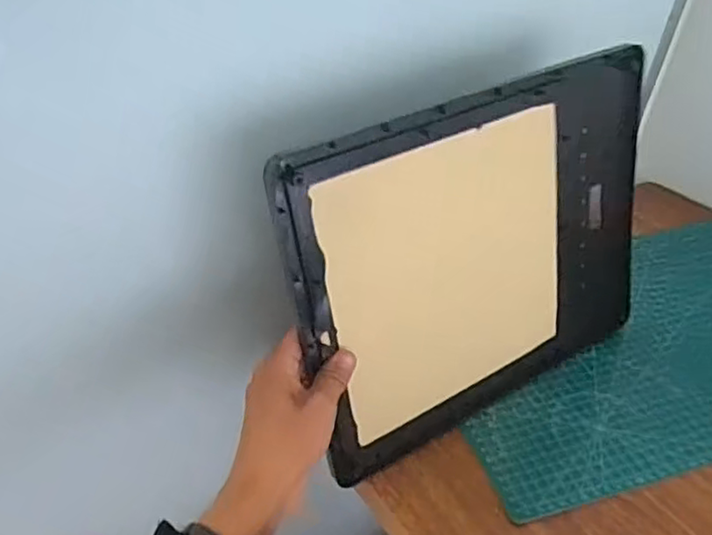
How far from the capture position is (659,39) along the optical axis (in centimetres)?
77.2

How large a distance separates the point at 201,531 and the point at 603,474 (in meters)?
0.328

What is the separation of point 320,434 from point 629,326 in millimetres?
387

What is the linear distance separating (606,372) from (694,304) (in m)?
0.155

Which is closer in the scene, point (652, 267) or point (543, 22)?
point (652, 267)

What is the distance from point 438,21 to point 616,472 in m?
0.536

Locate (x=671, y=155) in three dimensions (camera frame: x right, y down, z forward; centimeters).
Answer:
(51.7, -18.3, 103.4)

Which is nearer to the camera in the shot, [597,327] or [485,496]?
[485,496]

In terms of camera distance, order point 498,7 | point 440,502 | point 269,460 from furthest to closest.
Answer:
point 498,7
point 440,502
point 269,460

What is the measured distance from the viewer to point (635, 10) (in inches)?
30.06

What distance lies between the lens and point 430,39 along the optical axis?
0.766m

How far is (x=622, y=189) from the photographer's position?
0.585 meters

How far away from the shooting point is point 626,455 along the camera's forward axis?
530 millimetres

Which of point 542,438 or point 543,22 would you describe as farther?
point 543,22

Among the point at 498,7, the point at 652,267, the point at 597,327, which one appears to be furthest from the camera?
the point at 498,7

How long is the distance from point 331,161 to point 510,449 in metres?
0.294

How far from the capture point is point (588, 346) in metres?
0.629

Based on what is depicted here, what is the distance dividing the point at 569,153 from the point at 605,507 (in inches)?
11.35

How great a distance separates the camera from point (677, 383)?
1.940 feet

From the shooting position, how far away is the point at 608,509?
0.494 meters

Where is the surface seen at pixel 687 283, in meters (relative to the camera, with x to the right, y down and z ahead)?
(0.365, 0.018, 0.695)

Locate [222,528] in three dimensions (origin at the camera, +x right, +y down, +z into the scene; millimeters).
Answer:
(-76, 150, 367)

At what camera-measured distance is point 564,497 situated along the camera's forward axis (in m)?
0.500
